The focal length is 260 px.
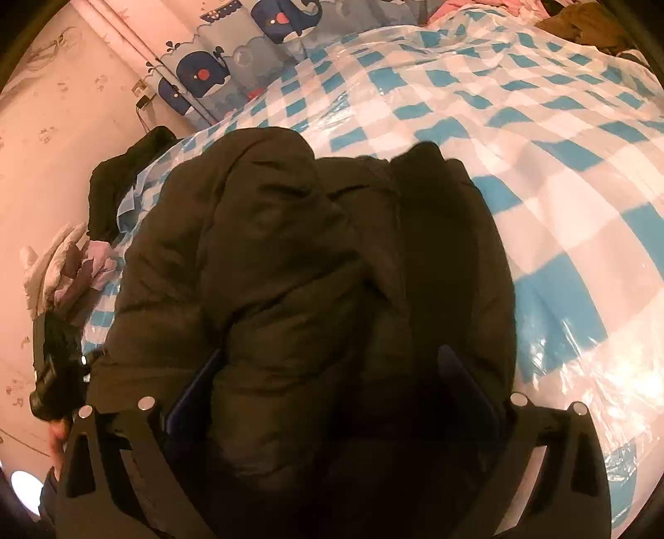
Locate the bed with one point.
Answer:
(539, 174)

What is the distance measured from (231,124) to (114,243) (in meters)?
0.62

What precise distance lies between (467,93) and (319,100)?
379mm

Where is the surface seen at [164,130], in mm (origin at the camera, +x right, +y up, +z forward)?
(-725, 641, 805)

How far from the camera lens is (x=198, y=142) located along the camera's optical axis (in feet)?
2.54

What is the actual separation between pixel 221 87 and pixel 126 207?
62.8 centimetres

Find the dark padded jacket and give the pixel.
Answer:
(315,265)

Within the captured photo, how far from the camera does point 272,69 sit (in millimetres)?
767

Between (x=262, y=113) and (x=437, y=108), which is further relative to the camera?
(x=262, y=113)

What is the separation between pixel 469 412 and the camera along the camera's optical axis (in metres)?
0.08

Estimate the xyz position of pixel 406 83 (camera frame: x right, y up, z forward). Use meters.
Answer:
(0.157, 0.408, 0.411)

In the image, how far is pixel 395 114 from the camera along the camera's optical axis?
37.4 cm

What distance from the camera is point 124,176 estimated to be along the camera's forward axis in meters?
0.75

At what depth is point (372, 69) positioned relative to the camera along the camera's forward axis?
48.7 cm

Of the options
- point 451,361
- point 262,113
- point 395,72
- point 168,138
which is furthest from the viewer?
point 168,138

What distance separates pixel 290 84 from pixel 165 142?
622mm

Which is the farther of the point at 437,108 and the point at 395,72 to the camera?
the point at 395,72

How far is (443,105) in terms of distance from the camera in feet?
1.10

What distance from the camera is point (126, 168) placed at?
0.76 m
